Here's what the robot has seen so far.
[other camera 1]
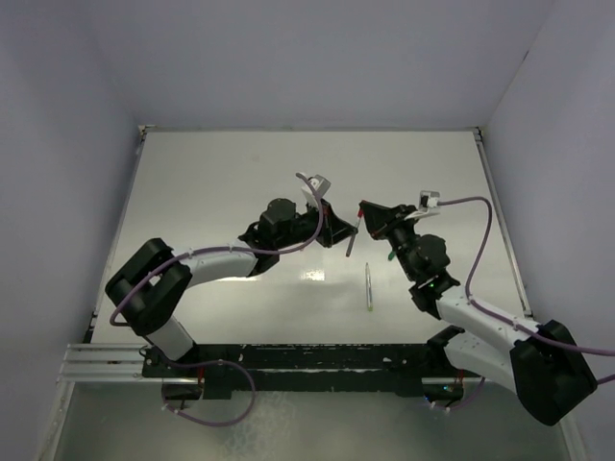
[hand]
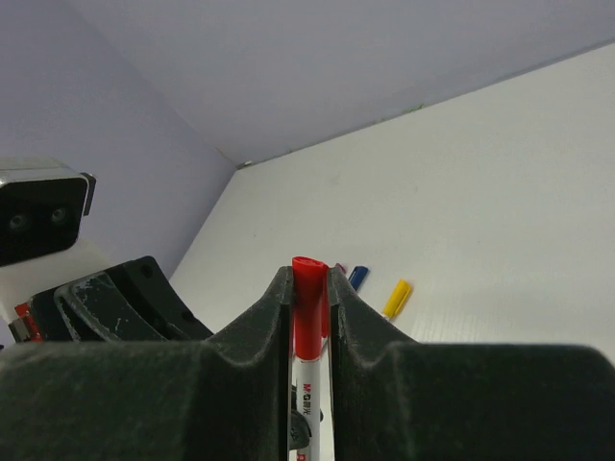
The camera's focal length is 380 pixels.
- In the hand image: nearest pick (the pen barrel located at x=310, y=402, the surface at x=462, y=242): the pen barrel located at x=310, y=402
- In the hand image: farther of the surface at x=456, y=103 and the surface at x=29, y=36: the surface at x=29, y=36
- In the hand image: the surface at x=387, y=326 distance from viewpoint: 8.9 cm
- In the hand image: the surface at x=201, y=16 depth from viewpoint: 63.2 cm
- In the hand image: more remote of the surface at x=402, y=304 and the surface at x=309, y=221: the surface at x=309, y=221
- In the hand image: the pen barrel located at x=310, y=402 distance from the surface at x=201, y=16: 67.6 cm
